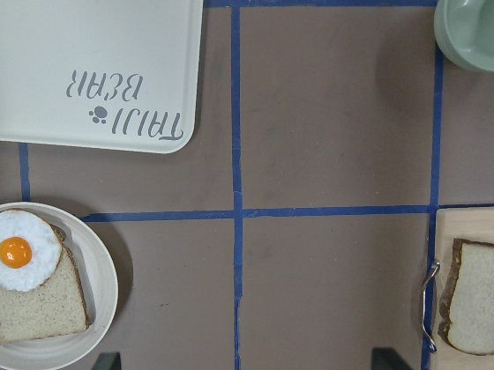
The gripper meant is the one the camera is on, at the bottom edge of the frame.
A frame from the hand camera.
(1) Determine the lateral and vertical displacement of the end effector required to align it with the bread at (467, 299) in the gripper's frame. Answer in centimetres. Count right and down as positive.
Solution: 28.7, 8.1
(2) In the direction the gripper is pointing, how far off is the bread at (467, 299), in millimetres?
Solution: 316
